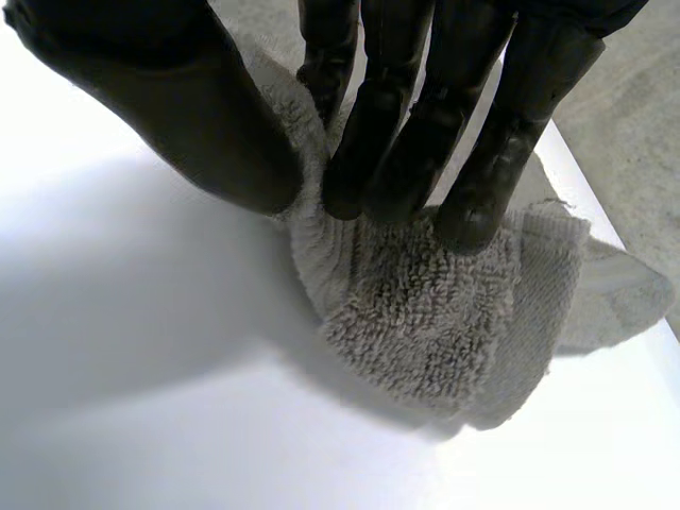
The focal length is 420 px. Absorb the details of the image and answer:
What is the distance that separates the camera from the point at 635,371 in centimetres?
37.9

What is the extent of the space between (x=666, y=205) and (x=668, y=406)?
0.943ft

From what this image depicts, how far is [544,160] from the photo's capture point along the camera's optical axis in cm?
52.7

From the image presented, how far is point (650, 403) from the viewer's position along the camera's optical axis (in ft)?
1.186

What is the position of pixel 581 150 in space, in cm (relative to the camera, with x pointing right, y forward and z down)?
(36.5, 61.7, -15.0)

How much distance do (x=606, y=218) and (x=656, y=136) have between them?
0.120 m

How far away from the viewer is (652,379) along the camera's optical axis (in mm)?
397

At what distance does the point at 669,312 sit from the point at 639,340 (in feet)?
0.530

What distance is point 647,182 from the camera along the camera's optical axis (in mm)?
560

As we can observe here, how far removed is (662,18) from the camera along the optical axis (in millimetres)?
543

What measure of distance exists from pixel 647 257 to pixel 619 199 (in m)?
0.088

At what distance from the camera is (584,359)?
32.3 cm

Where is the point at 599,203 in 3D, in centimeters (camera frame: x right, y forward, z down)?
(38.1, 60.0, -6.9)

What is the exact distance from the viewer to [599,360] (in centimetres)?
33.9

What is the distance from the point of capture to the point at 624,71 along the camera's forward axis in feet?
1.887

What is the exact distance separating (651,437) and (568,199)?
0.949 ft

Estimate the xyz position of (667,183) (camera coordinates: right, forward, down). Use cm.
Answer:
(43.6, 54.5, -9.0)
